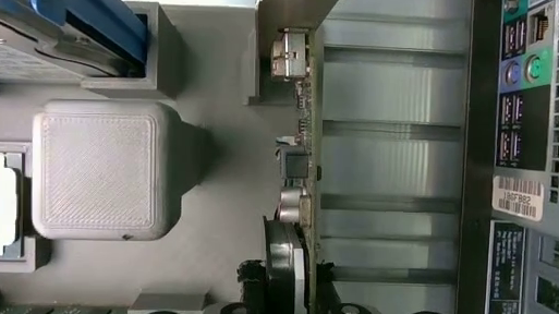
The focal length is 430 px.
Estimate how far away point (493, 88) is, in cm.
21.4
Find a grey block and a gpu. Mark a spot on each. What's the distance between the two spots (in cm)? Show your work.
Grey block: pixel (107, 167), depth ≈ 8.4 cm
Gpu: pixel (300, 169), depth ≈ 14.6 cm
Gap across the image ≈ 4.3 cm
Depth gap = 14.6 - 8.4 = 6.2 cm
Straight-line distance = √(gap across the image² + depth gap²) = √(4.3² + 6.2²) = 7.5 cm
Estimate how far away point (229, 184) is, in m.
0.225
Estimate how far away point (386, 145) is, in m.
0.231
